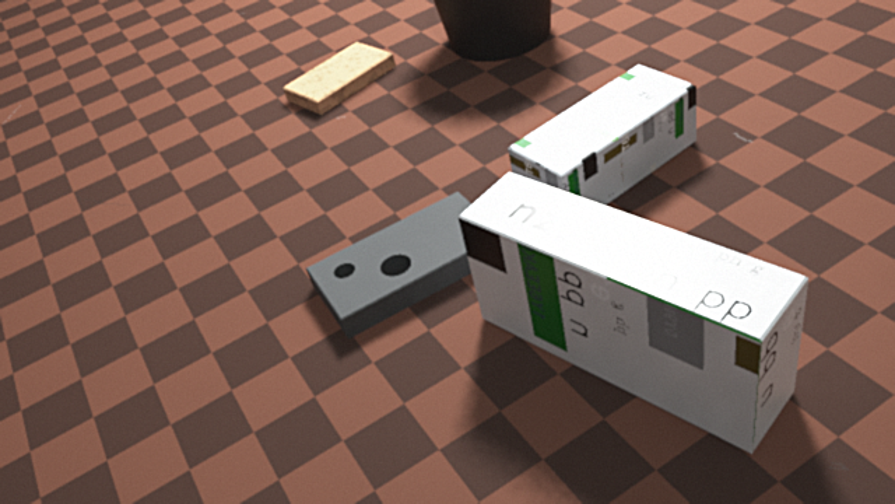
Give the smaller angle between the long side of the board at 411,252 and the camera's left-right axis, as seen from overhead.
29°.
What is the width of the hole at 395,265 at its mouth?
1.3 cm.
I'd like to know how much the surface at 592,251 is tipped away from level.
0°.
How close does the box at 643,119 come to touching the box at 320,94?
14.2 cm.
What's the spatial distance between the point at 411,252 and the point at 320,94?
15.3 cm.
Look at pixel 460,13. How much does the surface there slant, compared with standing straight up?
8°.
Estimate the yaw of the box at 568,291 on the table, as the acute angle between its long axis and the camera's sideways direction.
42°.
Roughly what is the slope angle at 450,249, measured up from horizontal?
0°.
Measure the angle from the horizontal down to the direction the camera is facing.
40°.
